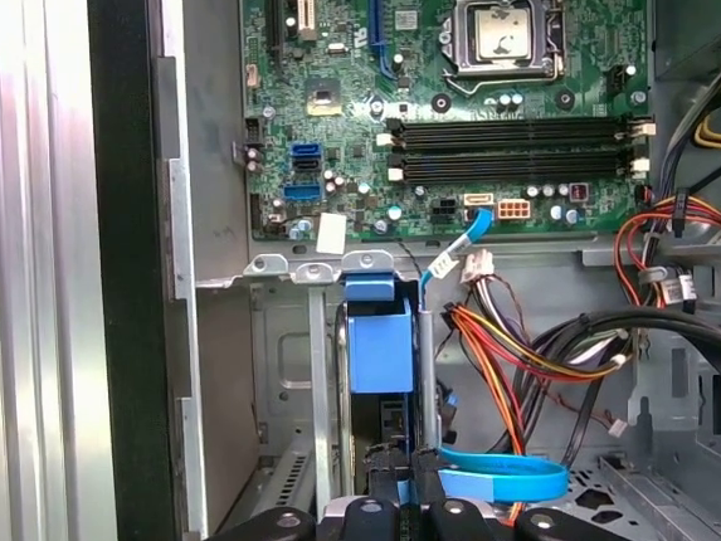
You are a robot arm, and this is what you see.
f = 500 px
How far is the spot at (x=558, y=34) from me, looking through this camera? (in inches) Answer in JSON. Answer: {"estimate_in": 11.9}
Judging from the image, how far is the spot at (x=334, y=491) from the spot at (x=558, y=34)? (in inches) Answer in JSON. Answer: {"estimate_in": 11.4}
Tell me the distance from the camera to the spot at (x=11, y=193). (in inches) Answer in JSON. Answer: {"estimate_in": 13.5}
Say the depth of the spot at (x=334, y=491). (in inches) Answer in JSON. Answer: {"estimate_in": 7.0}
